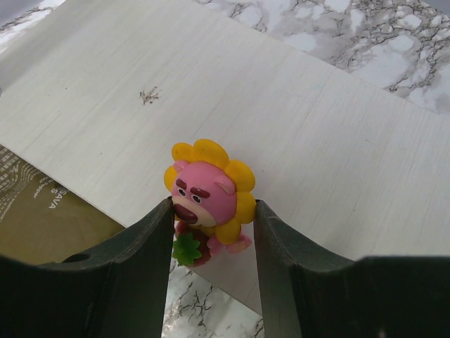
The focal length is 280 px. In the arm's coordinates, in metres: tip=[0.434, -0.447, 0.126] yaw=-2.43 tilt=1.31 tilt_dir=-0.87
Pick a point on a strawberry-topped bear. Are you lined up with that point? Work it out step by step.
Strawberry-topped bear: at (209, 186)
Where the gripper would land if lowered straight down: (215, 207)
Error right in the picture: about -0.002 m
Error up in the picture: about 0.003 m
Picture right, in the arm's axes = (cos(yaw), sin(yaw)) = (cos(-2.43), sin(-2.43)) = (-0.757, -0.653)
Picture up, in the arm's axes = (-sin(yaw), cos(yaw)) = (0.653, -0.757)
Move = error right * picture right + error up * picture up = -0.002 * (-0.757, -0.653) + 0.003 * (0.653, -0.757) = (0.003, -0.001) m
New position = tip + move = (0.434, -0.447) + (0.003, -0.001) = (0.437, -0.448) m
Length of the move = sqrt(0.003^2 + (-0.001)^2) = 0.003 m
Lined up (within 0.02 m)? 0.003 < 0.02, so yes
